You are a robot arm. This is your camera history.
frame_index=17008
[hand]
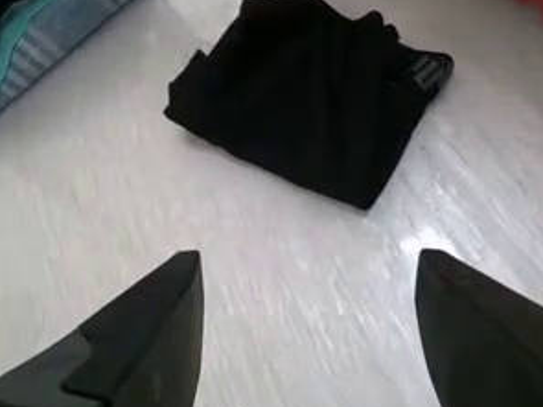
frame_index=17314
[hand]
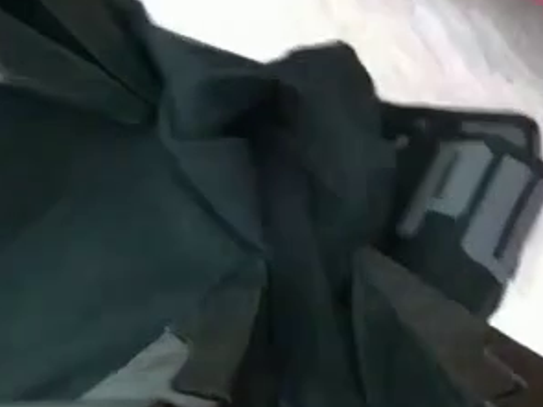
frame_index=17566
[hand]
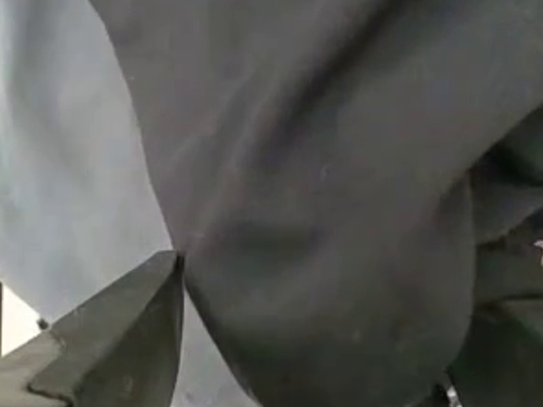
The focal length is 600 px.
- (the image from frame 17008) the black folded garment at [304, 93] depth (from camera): 49.7 cm
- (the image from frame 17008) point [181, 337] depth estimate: 8.3 cm
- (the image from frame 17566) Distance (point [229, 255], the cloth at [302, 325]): 1.7 cm
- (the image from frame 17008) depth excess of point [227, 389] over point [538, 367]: 37.8 cm
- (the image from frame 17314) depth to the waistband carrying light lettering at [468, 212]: 12.7 cm
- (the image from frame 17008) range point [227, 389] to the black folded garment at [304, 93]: 24.3 cm
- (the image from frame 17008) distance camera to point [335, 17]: 51.3 cm
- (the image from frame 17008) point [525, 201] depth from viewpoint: 44.3 cm
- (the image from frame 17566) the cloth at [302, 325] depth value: 9.4 cm
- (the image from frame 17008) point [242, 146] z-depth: 50.3 cm
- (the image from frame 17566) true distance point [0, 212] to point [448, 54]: 18.3 cm
